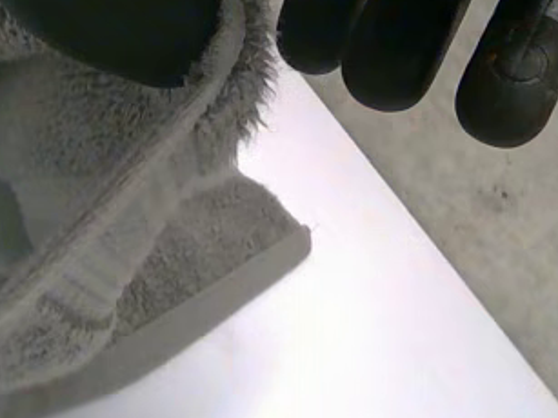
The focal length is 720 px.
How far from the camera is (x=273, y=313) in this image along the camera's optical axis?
389 millimetres

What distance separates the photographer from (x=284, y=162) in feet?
1.732

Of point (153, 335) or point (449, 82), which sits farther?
point (449, 82)

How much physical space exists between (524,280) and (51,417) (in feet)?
1.547

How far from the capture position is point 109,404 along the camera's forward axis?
0.274m

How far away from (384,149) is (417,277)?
0.145m

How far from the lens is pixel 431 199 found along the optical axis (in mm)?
654

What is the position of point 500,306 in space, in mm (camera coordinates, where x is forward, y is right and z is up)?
(637, 194, -84)

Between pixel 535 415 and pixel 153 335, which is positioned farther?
pixel 535 415

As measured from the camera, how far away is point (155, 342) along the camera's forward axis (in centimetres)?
31.1

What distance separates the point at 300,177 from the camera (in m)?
0.530

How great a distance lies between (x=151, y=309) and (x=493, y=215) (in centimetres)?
39.6

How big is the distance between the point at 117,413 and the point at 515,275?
0.442 meters

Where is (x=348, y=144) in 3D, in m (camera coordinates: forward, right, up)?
(0.655, 0.063, 0.060)

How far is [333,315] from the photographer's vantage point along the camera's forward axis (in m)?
0.437

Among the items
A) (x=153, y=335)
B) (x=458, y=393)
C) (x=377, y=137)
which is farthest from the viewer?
(x=377, y=137)

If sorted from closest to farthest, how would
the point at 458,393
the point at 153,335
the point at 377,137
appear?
the point at 153,335
the point at 458,393
the point at 377,137

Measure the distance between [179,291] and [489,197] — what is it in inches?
14.70

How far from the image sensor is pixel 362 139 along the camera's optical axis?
2.221 ft

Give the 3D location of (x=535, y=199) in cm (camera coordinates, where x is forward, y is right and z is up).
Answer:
(61.2, 21.9, 0.9)

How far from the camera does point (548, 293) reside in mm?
618

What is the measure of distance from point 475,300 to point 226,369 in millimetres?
358
